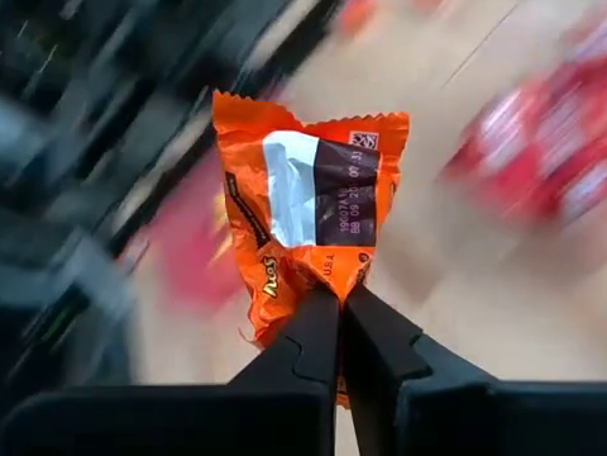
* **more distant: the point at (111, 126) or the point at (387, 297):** The point at (111, 126).
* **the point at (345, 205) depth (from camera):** 10 cm.
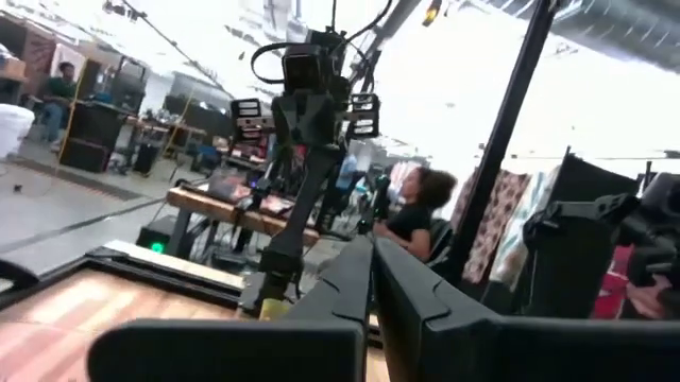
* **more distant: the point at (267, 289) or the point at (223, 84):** The point at (223, 84).
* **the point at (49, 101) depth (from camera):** 456 cm.
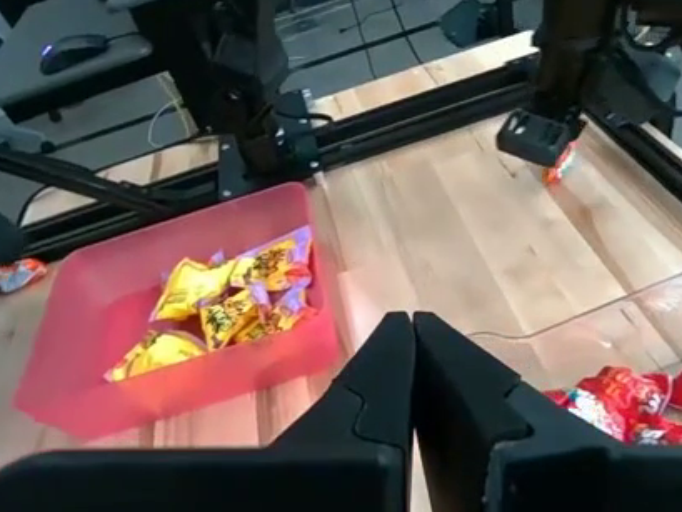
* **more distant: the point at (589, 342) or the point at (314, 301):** The point at (314, 301).
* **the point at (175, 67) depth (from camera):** 98 cm.
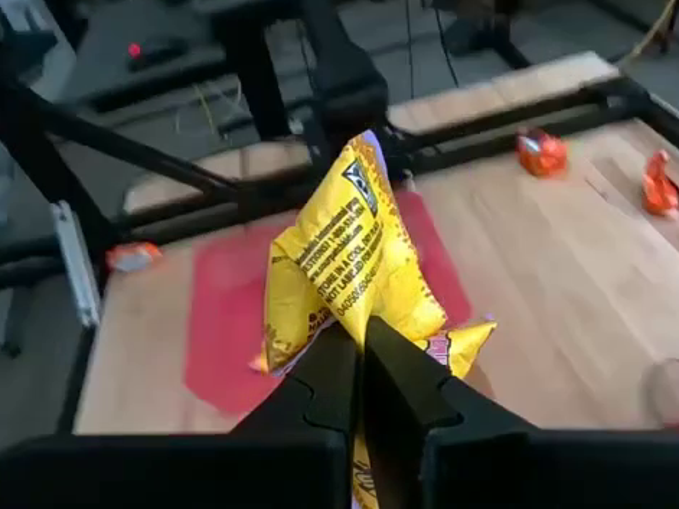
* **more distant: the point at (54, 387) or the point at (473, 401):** The point at (54, 387).
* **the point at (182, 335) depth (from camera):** 51 cm.
